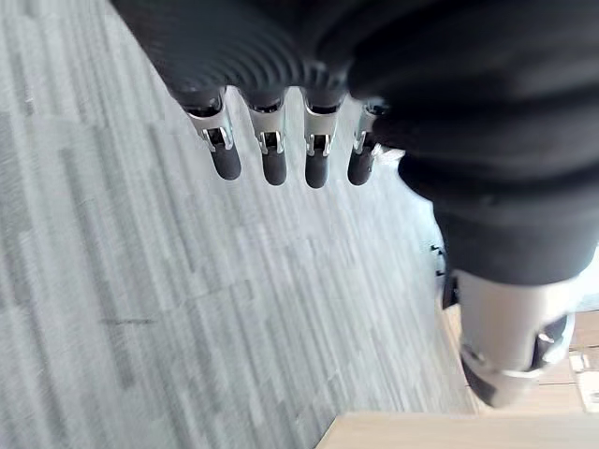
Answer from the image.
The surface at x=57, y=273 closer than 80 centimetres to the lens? yes
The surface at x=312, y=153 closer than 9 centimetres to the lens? no
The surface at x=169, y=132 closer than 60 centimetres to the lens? no
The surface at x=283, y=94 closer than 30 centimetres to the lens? yes
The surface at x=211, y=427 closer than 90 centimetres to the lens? yes
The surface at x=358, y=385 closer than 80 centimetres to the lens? no
